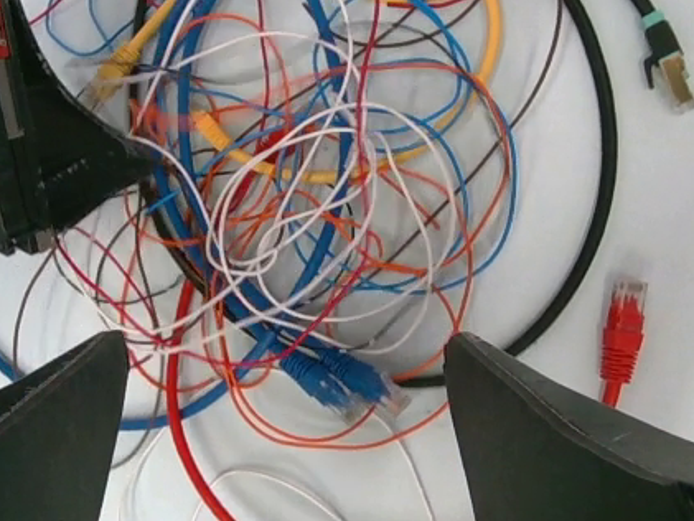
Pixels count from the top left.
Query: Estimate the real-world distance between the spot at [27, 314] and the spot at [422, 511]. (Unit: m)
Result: Roughly 0.241 m.
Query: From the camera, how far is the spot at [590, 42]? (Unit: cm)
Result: Maybe 29.5 cm.
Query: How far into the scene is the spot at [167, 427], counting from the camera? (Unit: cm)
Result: 32.7 cm or so.
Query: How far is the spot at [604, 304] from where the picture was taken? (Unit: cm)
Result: It's roughly 28.8 cm from the lens.
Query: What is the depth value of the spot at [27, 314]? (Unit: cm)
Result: Close to 35.5 cm.
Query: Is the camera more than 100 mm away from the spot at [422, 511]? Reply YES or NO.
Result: YES
